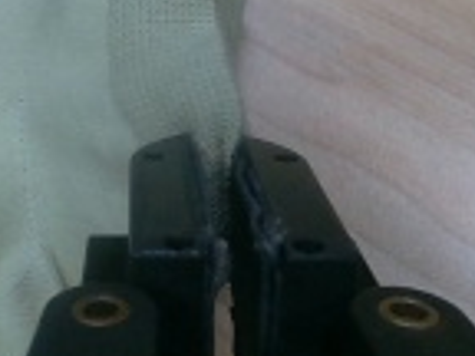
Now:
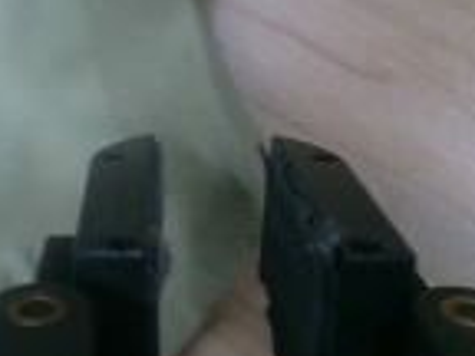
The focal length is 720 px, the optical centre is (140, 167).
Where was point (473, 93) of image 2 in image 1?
[404, 94]
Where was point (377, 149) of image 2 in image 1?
[327, 137]
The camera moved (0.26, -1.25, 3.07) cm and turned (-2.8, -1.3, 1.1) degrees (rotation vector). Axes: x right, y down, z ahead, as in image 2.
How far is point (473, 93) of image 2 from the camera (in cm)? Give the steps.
In image 1: (404, 94)
Lens distortion: small
With the camera's turn undone = (404, 94) rotated by (2.8, 1.3, -1.1) degrees = (423, 52)
Disparity in x = 423 - 473 = -50 px
Pixels from centre = 423 - 140 = 283 px
Depth = (focal length · move right - pixels from centre · move ahead) / disparity = (720 · 0.26 - 283 · 3.07) / (-50) = (187.2 - 868.81) / (-50) = -681.61 / (-50) = 13.6 cm
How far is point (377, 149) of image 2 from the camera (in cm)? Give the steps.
In image 1: (327, 137)
Lens distortion: small
With the camera's turn undone = (327, 137) rotated by (2.8, 1.3, -1.1) degrees = (344, 98)
Disparity in y = 98 - 149 = -51 px
Pixels from centre = 98 - 167 = -69 px
Depth = (focal length · move down - pixels from centre · move ahead) / disparity = (720 · (-1.25) - (-69) · 3.07) / (-51) = (-900 - (-211.83)) / (-51) = -688.17 / (-51) = 13.5 cm
